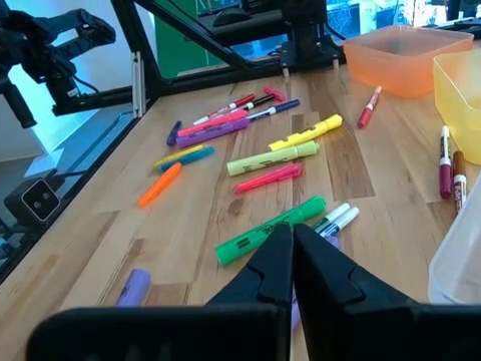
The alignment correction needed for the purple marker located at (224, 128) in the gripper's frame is 7 cm left and 5 cm down.
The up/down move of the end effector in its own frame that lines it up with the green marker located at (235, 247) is 11 cm down.
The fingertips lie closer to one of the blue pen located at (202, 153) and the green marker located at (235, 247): the green marker.
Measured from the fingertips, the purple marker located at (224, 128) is 43 cm away.
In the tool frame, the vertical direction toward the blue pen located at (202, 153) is down.
